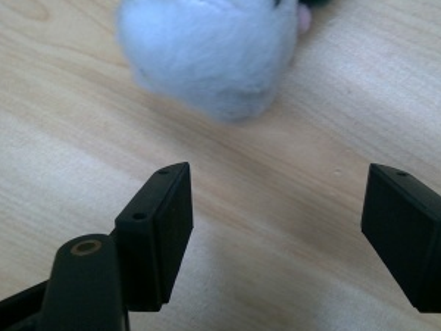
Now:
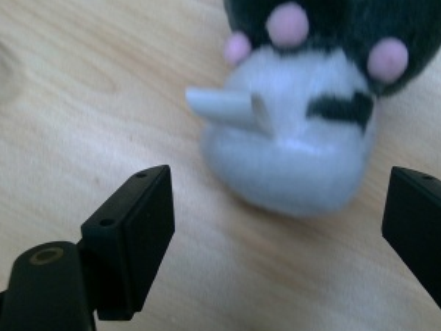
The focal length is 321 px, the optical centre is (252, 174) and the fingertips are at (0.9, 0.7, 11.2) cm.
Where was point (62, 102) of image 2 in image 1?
out of view
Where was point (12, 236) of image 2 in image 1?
out of view
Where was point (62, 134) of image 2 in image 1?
out of view
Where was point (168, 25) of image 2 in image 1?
out of view
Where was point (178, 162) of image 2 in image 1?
[115, 92]
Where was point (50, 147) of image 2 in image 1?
out of view
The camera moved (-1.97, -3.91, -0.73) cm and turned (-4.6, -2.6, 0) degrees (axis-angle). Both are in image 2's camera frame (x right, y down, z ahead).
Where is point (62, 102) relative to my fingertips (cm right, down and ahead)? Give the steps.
Same point in image 1: out of view, so can't triangulate
Depth ≈ 13.9 cm
Right of the camera = (x - centre x) · depth / focal length = (62 - 252) · 13.9 / 321 = -8.2 cm
Down from the camera = (y - centre y) · depth / focal length = (102 - 174) · 13.9 / 321 = -3.1 cm
Offset = (right, down, depth) - fingertips = (-8.2, -3.1, 13.9) - (0.9, 0.7, 11.2) = (-9.1, -3.8, 2.7) cm
Between the fingers? no
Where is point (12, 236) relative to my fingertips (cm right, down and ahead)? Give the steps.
Same point in image 1: out of view, so can't triangulate
Depth ≈ 14.8 cm
Right of the camera = (x - centre x) · depth / focal length = (12 - 252) · 14.8 / 321 = -11.1 cm
Down from the camera = (y - centre y) · depth / focal length = (236 - 174) · 14.8 / 321 = 2.9 cm
Offset = (right, down, depth) - fingertips = (-11.1, 2.9, 14.8) - (0.9, 0.7, 11.2) = (-12.0, 2.2, 3.6) cm
Between the fingers? no
